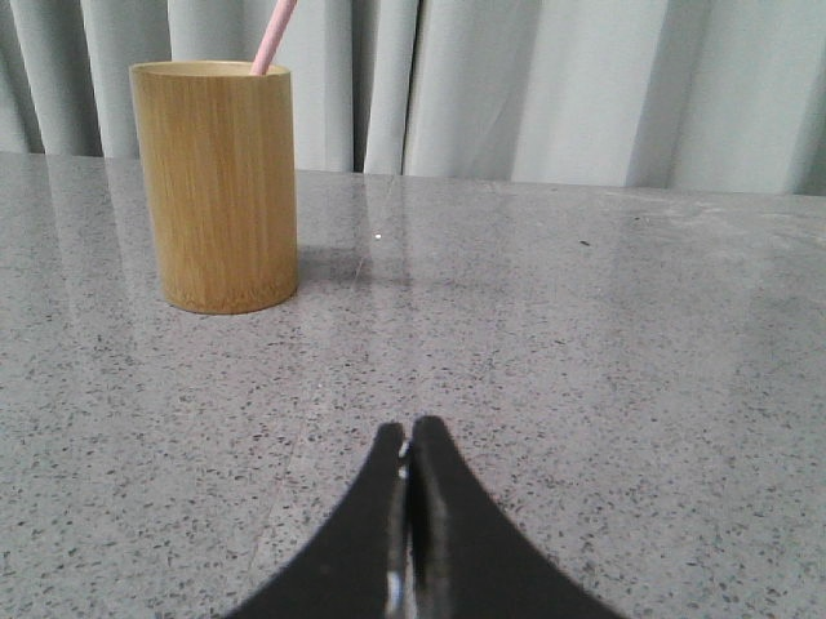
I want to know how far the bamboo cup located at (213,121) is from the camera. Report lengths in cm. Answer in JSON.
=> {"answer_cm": 31}
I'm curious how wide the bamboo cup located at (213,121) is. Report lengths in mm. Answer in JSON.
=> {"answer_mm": 77}
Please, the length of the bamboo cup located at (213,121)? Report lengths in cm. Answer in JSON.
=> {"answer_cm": 15}
